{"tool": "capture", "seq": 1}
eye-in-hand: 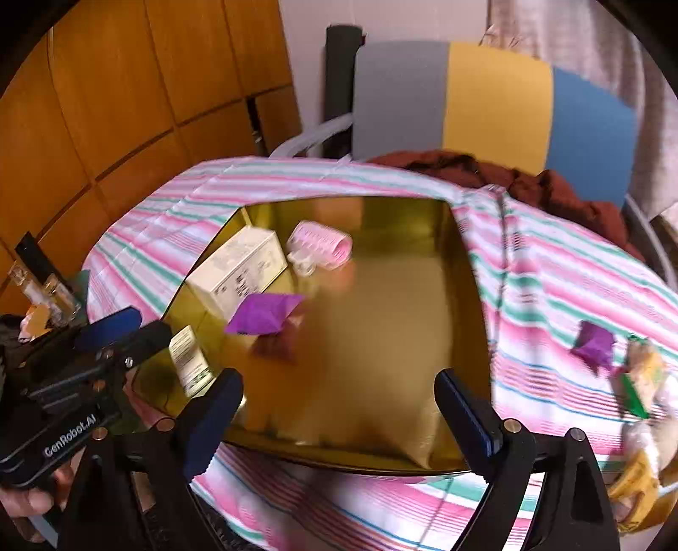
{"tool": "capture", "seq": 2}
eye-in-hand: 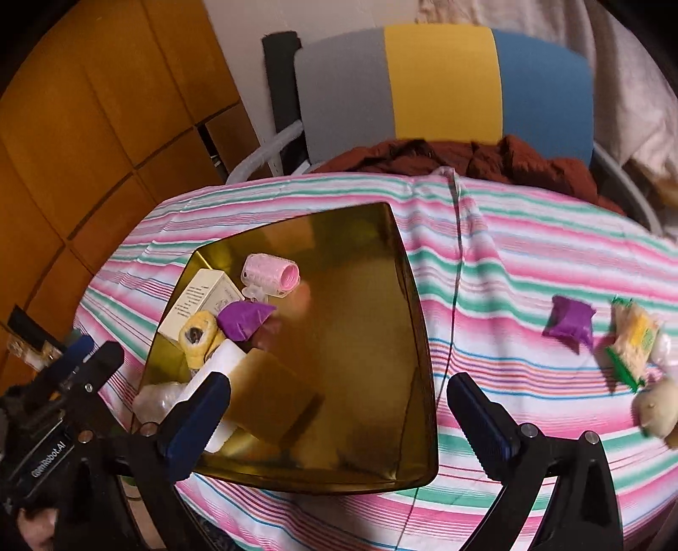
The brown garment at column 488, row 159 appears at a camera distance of 544mm.
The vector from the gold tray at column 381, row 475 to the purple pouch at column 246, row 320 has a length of 192mm.
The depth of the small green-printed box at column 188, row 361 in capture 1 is 195mm.
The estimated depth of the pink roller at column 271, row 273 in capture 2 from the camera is 280mm.
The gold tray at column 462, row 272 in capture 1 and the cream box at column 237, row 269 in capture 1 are 214mm apart.
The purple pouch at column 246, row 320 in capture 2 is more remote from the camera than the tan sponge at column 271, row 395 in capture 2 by 62mm.
